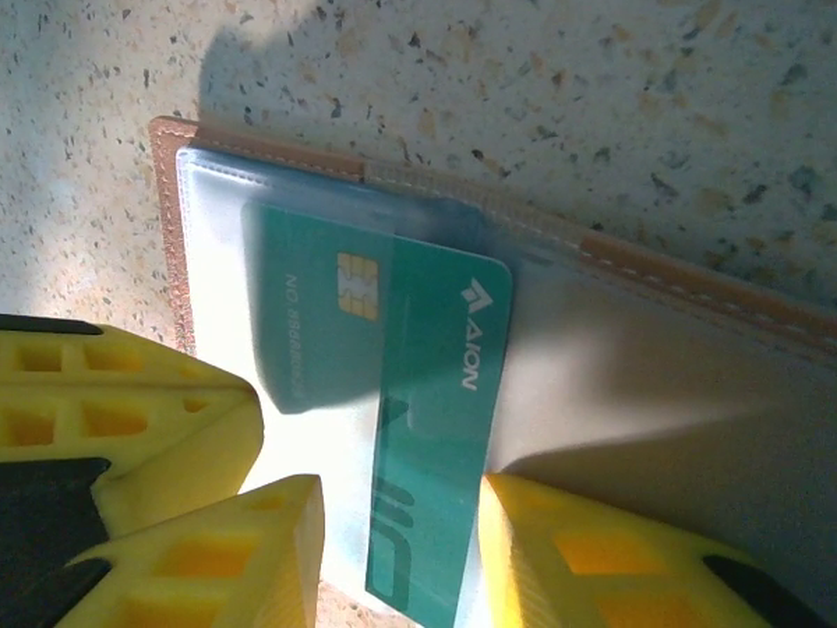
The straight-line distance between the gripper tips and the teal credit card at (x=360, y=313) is 3 centimeters.
